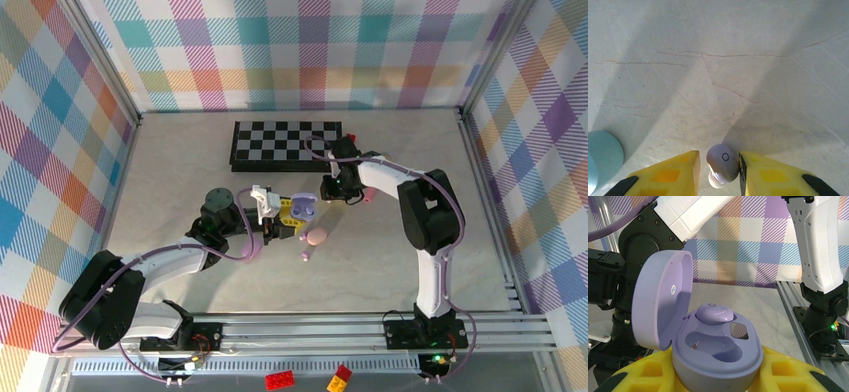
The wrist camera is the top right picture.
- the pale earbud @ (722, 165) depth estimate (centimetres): 8
